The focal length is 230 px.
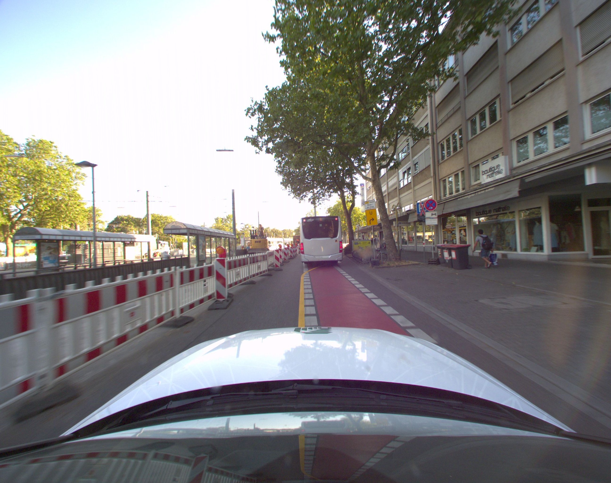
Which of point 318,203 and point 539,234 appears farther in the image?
point 318,203

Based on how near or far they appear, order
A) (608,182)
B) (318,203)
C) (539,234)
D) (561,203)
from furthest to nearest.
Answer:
(318,203) > (561,203) > (539,234) > (608,182)

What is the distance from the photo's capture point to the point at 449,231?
16697mm

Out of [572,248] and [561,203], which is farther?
[561,203]

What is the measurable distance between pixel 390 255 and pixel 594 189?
8.60 m

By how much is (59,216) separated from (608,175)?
5230cm

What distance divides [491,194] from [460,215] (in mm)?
7692

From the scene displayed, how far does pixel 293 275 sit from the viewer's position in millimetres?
10664

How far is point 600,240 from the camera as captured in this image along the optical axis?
10.0 m

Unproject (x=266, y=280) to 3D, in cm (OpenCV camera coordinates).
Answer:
(-179, 165, 947)

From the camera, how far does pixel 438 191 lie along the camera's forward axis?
17875mm

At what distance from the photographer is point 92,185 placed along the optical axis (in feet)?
26.9

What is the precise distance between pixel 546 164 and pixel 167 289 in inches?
443

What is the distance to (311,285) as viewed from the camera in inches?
320

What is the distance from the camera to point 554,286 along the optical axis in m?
5.93

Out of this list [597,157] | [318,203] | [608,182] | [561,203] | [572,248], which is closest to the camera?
[597,157]

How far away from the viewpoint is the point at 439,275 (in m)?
8.97

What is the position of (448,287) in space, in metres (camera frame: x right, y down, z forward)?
(4.22, 1.43, 6.95)

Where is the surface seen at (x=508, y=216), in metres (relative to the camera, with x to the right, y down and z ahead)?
(11.26, -1.33, 12.97)

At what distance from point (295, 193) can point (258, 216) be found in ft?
72.7

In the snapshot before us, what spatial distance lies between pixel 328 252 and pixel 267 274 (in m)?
3.97

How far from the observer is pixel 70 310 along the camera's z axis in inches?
98.4
